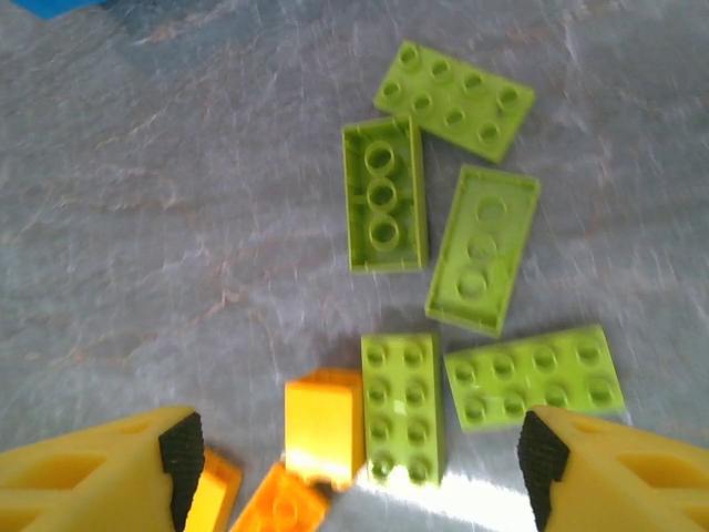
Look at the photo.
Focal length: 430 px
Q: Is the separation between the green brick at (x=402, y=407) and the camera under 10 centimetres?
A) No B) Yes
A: A
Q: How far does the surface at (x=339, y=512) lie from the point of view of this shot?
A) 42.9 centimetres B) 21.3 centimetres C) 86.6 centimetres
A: B
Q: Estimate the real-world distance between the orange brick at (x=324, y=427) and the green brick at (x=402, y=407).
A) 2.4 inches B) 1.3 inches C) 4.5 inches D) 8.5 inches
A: B
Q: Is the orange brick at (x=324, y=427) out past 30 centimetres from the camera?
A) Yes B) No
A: B
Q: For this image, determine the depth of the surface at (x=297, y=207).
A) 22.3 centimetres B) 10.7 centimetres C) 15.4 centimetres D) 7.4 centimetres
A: A
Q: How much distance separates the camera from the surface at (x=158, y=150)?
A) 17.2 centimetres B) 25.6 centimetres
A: B
